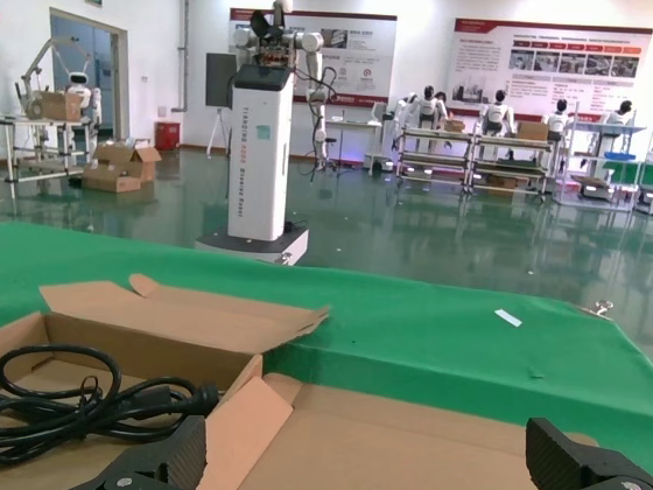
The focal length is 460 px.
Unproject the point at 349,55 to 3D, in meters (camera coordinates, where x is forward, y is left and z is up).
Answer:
(6.211, -0.312, 2.600)

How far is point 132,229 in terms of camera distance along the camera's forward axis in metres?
3.566

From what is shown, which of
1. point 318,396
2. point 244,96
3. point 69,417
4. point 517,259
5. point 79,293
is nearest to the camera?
point 69,417

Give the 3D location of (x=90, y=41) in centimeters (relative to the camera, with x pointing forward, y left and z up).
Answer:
(562.7, 294.0, 253.5)

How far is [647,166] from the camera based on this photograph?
203.95 inches

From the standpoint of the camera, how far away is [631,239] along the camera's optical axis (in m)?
4.303

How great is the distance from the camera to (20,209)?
12.480 ft

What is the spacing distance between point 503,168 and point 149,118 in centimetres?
491.5

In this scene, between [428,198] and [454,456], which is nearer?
[454,456]

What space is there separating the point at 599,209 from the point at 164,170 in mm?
5313

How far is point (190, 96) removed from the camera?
6849mm

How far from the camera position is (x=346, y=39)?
20.220ft

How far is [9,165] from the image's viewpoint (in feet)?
14.504

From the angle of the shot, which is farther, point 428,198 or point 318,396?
point 428,198

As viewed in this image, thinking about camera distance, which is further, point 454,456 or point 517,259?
point 517,259

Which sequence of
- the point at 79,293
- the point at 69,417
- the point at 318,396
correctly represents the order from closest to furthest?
the point at 69,417, the point at 318,396, the point at 79,293

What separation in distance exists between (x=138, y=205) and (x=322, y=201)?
70.99 inches

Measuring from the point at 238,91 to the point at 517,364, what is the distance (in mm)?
2220

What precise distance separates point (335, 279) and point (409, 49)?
6101 millimetres

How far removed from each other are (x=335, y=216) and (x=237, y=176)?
1844mm

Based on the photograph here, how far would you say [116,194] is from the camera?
453.7 centimetres

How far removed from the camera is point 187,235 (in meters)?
3.535

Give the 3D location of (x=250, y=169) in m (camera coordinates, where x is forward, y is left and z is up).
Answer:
(2.540, 0.424, 0.418)
